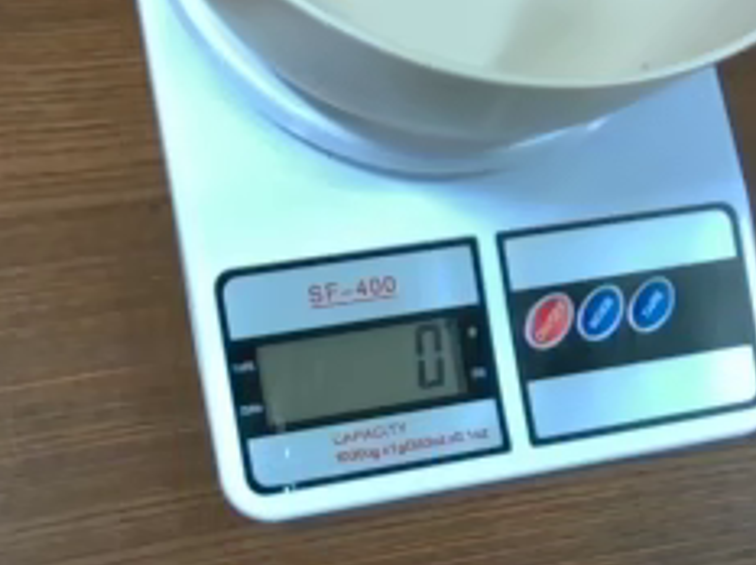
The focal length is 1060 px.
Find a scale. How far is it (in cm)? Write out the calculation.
Pixel: (481, 316)
Endpoints: (175, 209), (729, 117)
Size in pixels = √((729 − 175)² + (209 − 117)²) = 562 px
True size ≈ 15.1 cm
Distance from the camera = focal length × true size / size in pixels = 1060 × 15.1 / 562 = 28.5 cm
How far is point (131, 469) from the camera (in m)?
0.270
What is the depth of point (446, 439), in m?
0.266
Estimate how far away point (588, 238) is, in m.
0.274
